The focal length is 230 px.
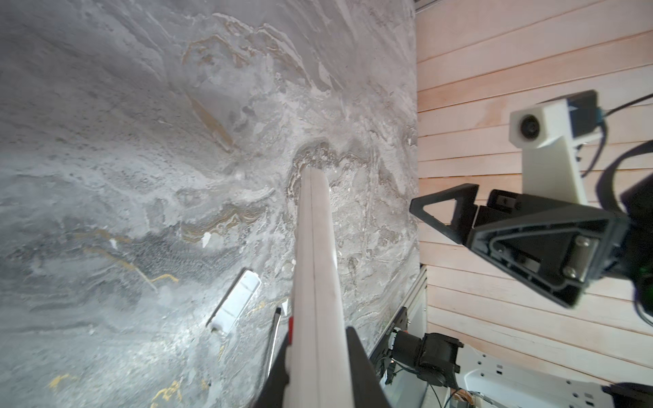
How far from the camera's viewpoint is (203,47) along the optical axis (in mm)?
194

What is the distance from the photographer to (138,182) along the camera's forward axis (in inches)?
6.51

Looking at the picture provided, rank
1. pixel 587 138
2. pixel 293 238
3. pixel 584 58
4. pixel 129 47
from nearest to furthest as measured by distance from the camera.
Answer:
pixel 129 47 → pixel 587 138 → pixel 293 238 → pixel 584 58

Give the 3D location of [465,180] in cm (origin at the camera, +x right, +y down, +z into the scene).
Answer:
(42.3, -8.3, 65.9)

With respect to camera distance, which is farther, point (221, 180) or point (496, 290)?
point (496, 290)

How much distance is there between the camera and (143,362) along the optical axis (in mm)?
173

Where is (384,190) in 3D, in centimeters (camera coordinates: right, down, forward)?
(13.9, -3.9, 48.9)

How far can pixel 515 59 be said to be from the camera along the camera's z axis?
538 mm

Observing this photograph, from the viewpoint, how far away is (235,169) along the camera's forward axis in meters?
0.223

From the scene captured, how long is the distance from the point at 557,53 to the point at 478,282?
0.563m

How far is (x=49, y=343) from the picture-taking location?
0.136 m

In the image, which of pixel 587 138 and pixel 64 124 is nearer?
pixel 64 124

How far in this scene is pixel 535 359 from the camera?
2.150ft

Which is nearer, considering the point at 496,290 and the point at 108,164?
the point at 108,164

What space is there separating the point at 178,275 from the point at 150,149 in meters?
0.094

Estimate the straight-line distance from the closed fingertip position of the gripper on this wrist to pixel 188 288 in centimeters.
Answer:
15.0

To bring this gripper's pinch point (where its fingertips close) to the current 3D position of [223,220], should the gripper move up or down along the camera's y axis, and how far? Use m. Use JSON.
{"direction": "up", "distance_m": 0.042}

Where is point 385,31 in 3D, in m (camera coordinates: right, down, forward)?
(0.132, -0.336, 0.456)

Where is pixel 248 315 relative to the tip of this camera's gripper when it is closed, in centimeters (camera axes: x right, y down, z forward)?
(-7.4, 5.3, 14.8)

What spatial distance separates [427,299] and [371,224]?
0.537 meters

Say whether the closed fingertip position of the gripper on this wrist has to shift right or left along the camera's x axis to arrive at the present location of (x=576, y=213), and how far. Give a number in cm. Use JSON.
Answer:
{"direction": "right", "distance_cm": 17.6}

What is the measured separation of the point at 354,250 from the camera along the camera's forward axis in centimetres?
40.4

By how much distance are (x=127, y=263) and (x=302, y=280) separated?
0.500ft

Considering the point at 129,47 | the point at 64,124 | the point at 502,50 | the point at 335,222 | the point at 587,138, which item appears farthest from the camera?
the point at 502,50

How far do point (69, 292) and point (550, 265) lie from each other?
1.058 ft

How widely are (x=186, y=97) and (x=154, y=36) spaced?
4.0 cm

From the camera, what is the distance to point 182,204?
0.188m
